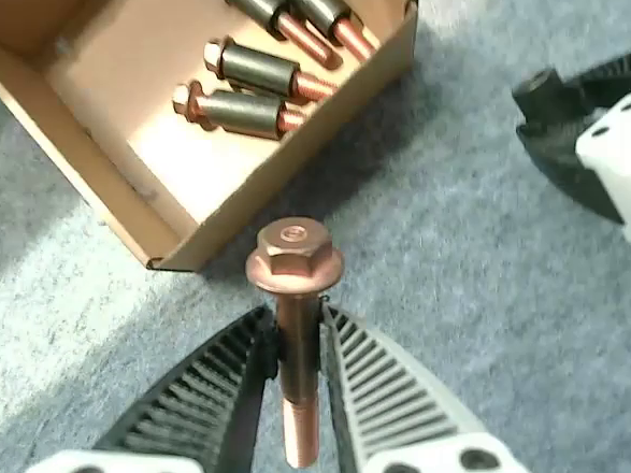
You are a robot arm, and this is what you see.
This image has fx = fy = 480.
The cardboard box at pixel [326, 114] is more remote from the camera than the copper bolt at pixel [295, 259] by 11.7 cm.
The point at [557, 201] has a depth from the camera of 23.1 cm.
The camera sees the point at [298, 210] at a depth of 25.1 cm.
